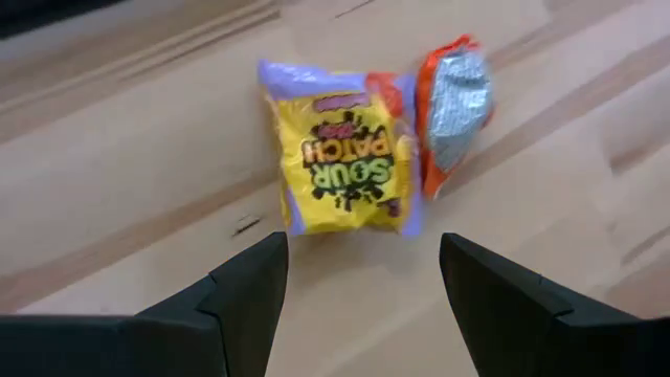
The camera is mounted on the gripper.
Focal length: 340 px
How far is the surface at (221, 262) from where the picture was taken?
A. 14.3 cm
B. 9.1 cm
A
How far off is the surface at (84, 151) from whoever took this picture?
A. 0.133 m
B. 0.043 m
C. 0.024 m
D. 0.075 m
A
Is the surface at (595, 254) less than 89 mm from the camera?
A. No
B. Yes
A
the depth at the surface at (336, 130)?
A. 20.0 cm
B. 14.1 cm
B
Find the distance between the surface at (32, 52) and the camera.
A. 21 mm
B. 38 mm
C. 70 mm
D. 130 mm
D
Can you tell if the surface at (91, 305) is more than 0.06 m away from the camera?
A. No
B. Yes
B
